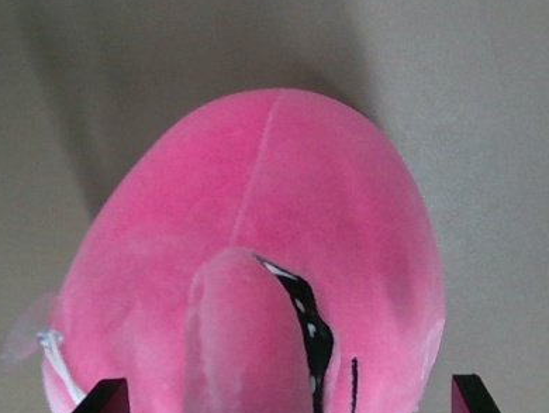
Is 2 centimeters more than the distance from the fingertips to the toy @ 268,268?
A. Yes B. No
B.
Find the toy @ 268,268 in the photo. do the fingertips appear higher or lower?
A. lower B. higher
A.
